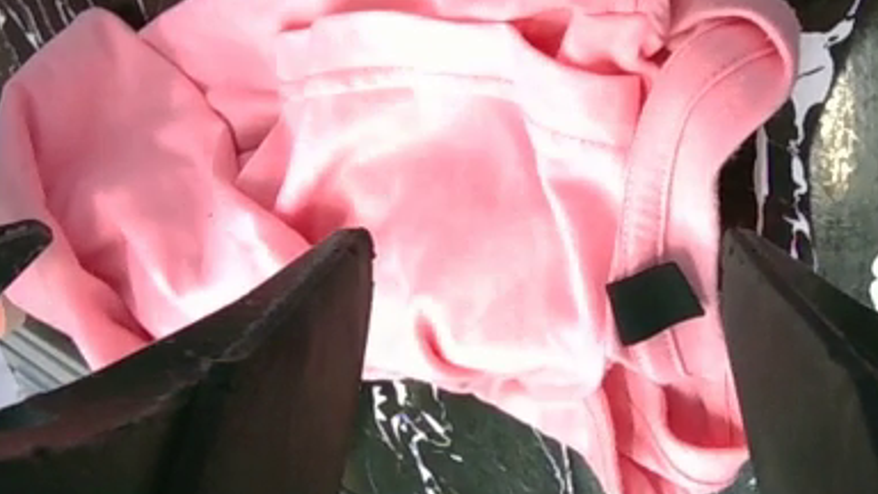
<question>How far should the end effector advance along its axis to be level with the pink cloth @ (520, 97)? [m] Leave out the unit.</question>
<answer>0.076</answer>
<question>Tell me the sideways offset of the pink cloth relative to the end effector. [m]</question>
<answer>left 0.006</answer>
